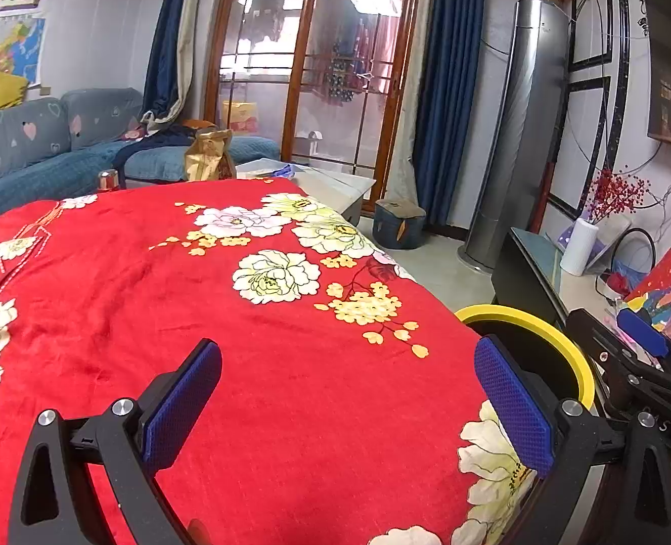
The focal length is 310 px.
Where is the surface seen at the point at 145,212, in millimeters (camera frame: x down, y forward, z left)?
(-110, 502, 358)

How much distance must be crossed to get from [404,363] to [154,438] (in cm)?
24.9

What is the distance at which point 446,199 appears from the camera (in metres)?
2.03

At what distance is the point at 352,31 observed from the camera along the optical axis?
76.17 inches

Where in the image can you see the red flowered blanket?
(222, 341)

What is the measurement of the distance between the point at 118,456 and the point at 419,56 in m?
2.15

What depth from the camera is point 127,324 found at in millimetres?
264

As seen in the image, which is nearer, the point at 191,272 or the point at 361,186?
the point at 191,272

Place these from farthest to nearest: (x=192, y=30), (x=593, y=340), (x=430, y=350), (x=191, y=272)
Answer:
(x=192, y=30) > (x=191, y=272) > (x=430, y=350) > (x=593, y=340)

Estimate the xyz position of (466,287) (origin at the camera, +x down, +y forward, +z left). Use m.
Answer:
(0.087, 1.623, -0.725)

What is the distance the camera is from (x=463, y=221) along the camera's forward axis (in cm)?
214.9

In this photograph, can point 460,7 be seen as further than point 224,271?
Yes

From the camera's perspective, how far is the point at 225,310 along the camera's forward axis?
31.6 cm

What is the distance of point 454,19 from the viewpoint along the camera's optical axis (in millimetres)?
1407

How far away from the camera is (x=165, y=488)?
0.14 metres

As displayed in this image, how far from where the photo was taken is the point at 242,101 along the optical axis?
2357 millimetres

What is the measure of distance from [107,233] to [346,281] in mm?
389

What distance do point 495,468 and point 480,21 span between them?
7.595ft
